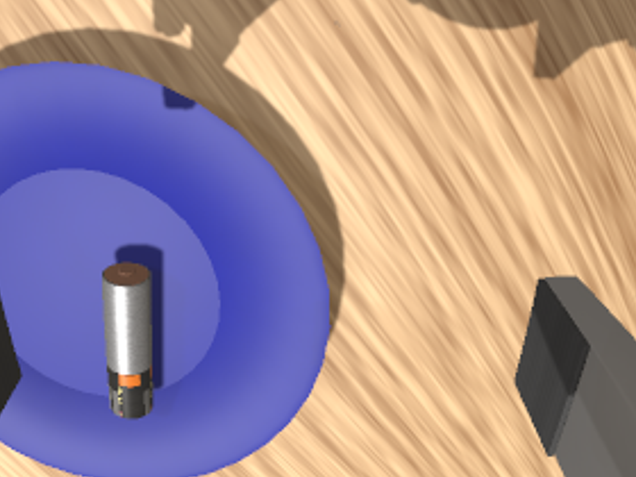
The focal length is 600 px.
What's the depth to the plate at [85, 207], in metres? 0.163 m.
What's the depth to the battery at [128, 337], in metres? 0.165 m.
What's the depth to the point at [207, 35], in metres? 0.148 m.
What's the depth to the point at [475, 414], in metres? 0.207 m.
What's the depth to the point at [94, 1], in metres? 0.143 m.
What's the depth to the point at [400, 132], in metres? 0.162 m.
